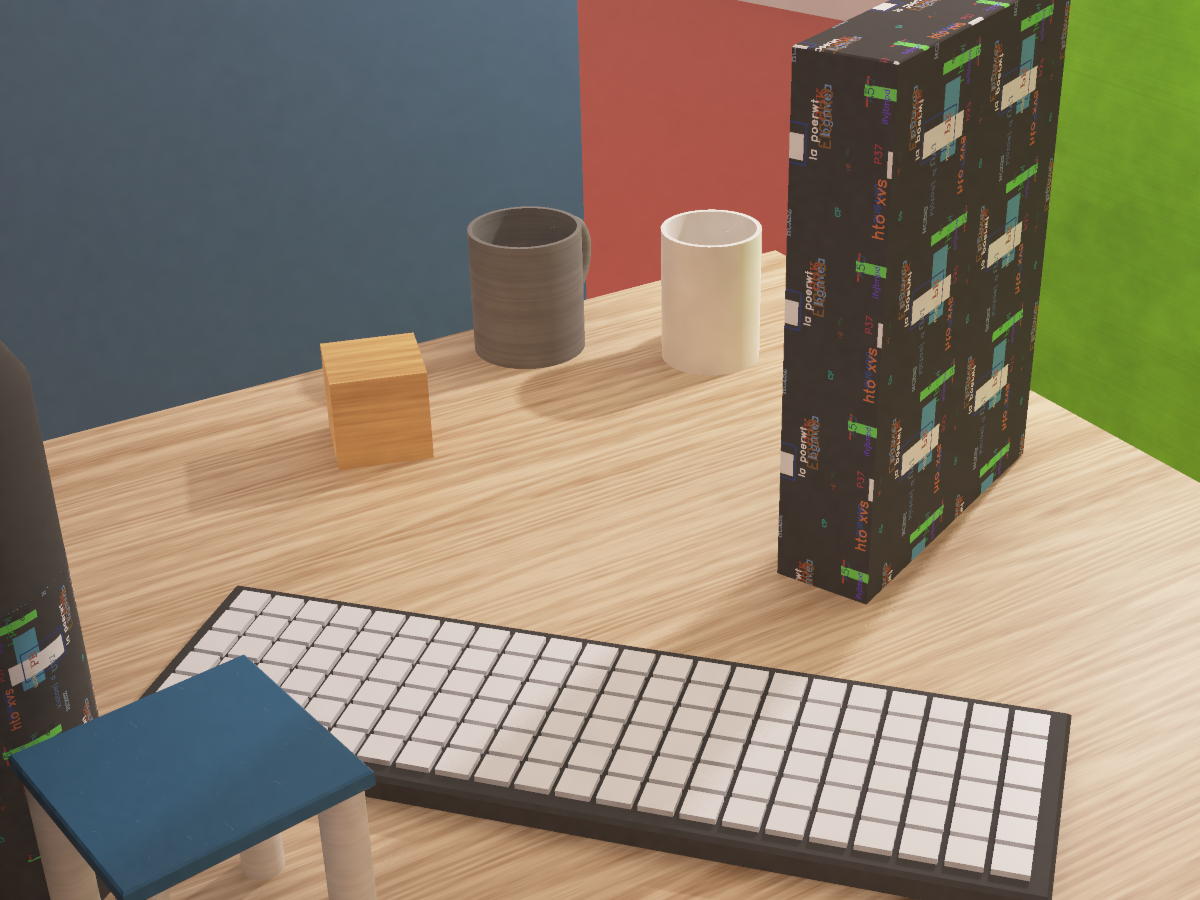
Of the cube near (377, 401) and the box near (911, 274), the one farther from the camera is the cube.
The spot at pixel (598, 457) has a depth from the camera of 42.3 inches.
The spot at pixel (772, 678) has a depth from the camera of 33.4 inches.
The distance from the camera to the mug near (710, 291) is 44.9 inches.
For the spot at pixel (858, 9) versus the spot at pixel (644, 280), closer to the camera is the spot at pixel (644, 280).
Between the spot at pixel (858, 579) and the spot at pixel (498, 121), the one that lies farther from the camera is the spot at pixel (498, 121).
The camera is separated from the spot at pixel (614, 400) by 44.9 inches.
Straight-line distance, the mug near (710, 291) to the cube near (377, 401): 9.3 inches.
